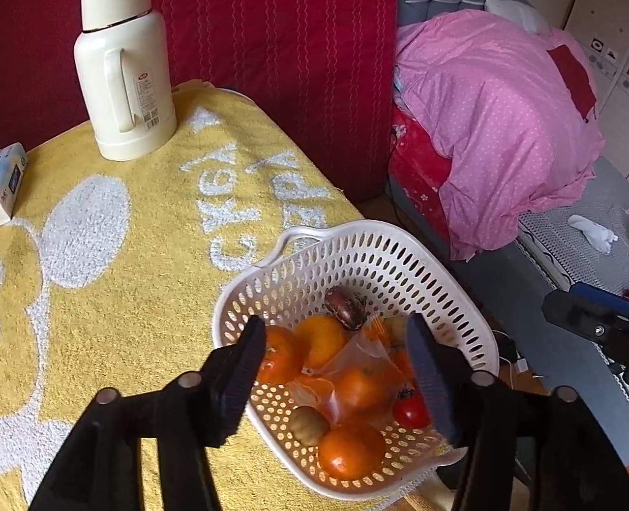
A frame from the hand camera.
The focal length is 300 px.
camera range gap the pink quilt at pixel (x=496, y=115) over the red tomato at pixel (x=410, y=408) (centimeters): 59.3
camera range gap the white perforated basket at pixel (x=388, y=257) over the kiwi at pixel (x=307, y=425) (centimeters): 7.9
camera range gap the surface at (x=328, y=95) over the dark purple fruit at pixel (x=344, y=307) (centimeters): 70.0
